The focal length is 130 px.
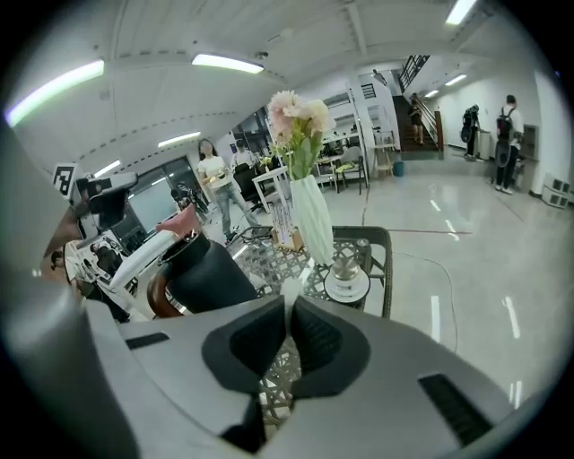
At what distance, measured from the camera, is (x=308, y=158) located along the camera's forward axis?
20.9 centimetres

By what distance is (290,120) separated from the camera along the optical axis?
18.2 cm

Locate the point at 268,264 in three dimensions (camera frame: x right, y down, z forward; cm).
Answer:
(-6.5, 10.9, 40.8)

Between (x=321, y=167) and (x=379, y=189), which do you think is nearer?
(x=379, y=189)

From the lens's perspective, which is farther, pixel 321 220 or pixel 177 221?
pixel 177 221

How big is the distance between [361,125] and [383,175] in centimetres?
115.3

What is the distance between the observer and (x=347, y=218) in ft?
5.394

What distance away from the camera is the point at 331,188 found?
277.0 centimetres

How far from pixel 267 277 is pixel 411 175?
10.920 feet

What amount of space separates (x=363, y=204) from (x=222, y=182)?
78.52 inches

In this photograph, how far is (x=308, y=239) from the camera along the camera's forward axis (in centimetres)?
27.8

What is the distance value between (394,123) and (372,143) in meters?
2.266

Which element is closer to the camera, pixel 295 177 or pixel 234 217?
pixel 295 177

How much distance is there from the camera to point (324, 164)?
2.509 m

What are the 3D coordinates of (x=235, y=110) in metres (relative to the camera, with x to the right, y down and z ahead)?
(-1.567, -3.453, 3.009)

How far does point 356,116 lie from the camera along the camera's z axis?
1.895 meters

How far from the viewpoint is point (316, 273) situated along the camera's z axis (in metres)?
0.322
